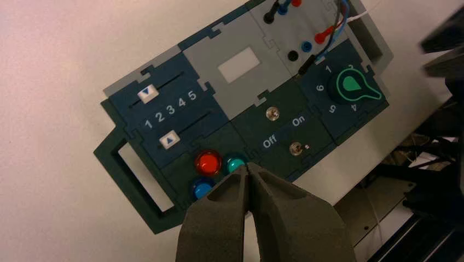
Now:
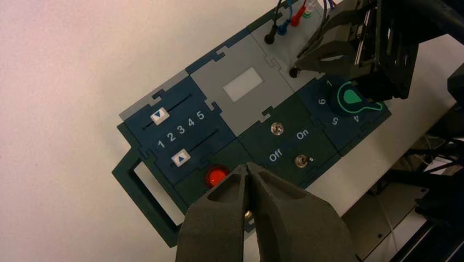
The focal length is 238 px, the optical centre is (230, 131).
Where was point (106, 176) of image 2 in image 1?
[88, 157]
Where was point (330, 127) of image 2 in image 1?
[326, 115]
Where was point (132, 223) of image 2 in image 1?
[115, 208]
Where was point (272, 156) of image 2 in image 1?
[266, 142]
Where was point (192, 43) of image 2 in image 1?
[186, 20]
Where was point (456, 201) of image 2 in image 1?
[444, 195]
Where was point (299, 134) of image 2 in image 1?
[294, 120]
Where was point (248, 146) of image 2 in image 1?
[242, 130]
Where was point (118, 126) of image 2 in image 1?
[102, 103]
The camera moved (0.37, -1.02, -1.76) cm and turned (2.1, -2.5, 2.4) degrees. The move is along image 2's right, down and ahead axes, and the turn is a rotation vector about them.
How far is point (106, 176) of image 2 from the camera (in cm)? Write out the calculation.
Match in image 1: (88, 157)
Lens distortion: small
Without the rotation = (88, 157) rotated by (-2.1, 2.5, -2.4) degrees = (102, 171)
Shift in y = 171 - 176 = -5 px, too small to triangulate
Estimated depth ≈ 36.1 cm
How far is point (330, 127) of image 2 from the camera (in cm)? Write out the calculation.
Match in image 1: (326, 115)
Lens distortion: small
Without the rotation = (326, 115) rotated by (-2.1, 2.5, -2.4) degrees = (337, 119)
Shift in y = 119 - 127 = -8 px, too small to triangulate
Estimated depth ≈ 32.6 cm
